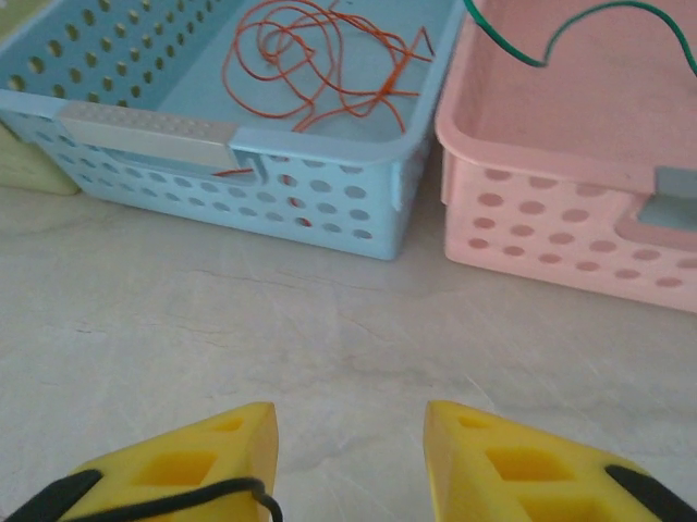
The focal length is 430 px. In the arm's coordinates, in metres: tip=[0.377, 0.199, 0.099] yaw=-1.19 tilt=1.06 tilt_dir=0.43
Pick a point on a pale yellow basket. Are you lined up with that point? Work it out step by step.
Pale yellow basket: pixel (27, 168)
Spot straight below the gripper: (371, 479)
Gap right in the image ≈ -0.187 m
Gap up in the image ≈ 0.159 m
Image right, in the arm's axes = (cos(yaw), sin(yaw)) = (cos(-1.19), sin(-1.19)) = (0.372, -0.928)
Image up, in the arm's axes = (-sin(yaw), cos(yaw)) = (0.928, 0.372)
Move = gap right · image right + gap up · image up = -0.187 · (0.372, -0.928) + 0.159 · (0.928, 0.372) = (0.078, 0.233) m
Goal = tip + move = (0.377, 0.199) + (0.078, 0.233) = (0.455, 0.432) m
Length of the move = √(0.078² + 0.233²) = 0.246 m
Lined up (within 0.02 m)? 0.246 ≥ 0.02, so no
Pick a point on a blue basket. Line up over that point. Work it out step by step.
Blue basket: pixel (332, 185)
Spot straight below the gripper: (371, 479)
Gap right in the image ≈ -0.008 m
Gap up in the image ≈ 0.097 m
Image right, in the arm's axes = (cos(yaw), sin(yaw)) = (cos(-1.19), sin(-1.19)) = (0.372, -0.928)
Image up, in the arm's axes = (-sin(yaw), cos(yaw)) = (0.928, 0.372)
Move = gap right · image right + gap up · image up = -0.008 · (0.372, -0.928) + 0.097 · (0.928, 0.372) = (0.087, 0.044) m
Goal = tip + move = (0.377, 0.199) + (0.087, 0.044) = (0.464, 0.243) m
Length of the move = √(0.087² + 0.044²) = 0.097 m
Already lined up (within 0.02 m)? 0.097 ≥ 0.02, so no
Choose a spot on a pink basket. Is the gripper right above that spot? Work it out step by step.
Pink basket: pixel (594, 216)
Spot straight below the gripper: (371, 479)
Gap right in the image ≈ 0.082 m
Gap up in the image ≈ 0.071 m
Image right, in the arm's axes = (cos(yaw), sin(yaw)) = (cos(-1.19), sin(-1.19)) = (0.372, -0.928)
Image up, in the arm's axes = (-sin(yaw), cos(yaw)) = (0.928, 0.372)
Move = gap right · image right + gap up · image up = 0.082 · (0.372, -0.928) + 0.071 · (0.928, 0.372) = (0.096, -0.050) m
Goal = tip + move = (0.377, 0.199) + (0.096, -0.050) = (0.473, 0.149) m
Length of the move = √(0.096² + (-0.050)²) = 0.108 m
Lined up (within 0.02 m)? 0.108 ≥ 0.02, so no
